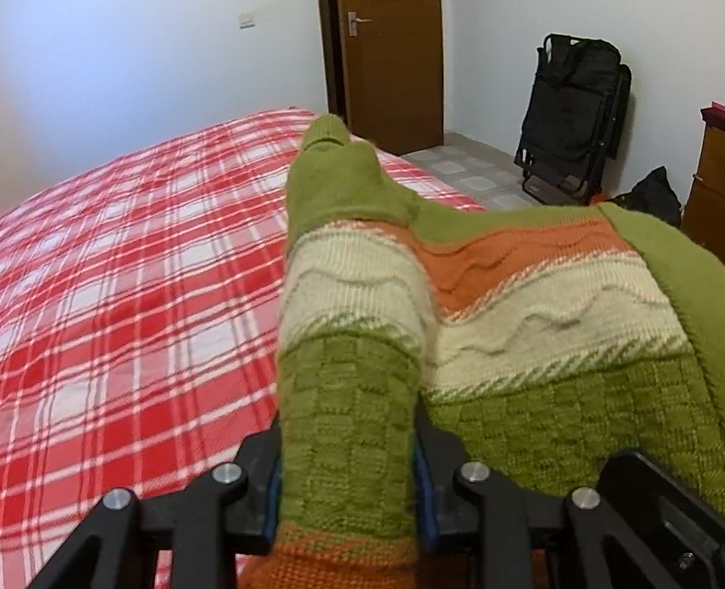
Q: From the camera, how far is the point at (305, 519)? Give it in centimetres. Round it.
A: 7
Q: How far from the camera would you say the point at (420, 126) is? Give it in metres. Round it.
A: 2.45
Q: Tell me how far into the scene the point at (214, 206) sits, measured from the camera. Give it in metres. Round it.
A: 0.57
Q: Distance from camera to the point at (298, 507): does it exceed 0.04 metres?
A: yes
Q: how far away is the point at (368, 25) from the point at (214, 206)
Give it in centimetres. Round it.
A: 196
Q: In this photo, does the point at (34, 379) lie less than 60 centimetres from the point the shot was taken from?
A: yes
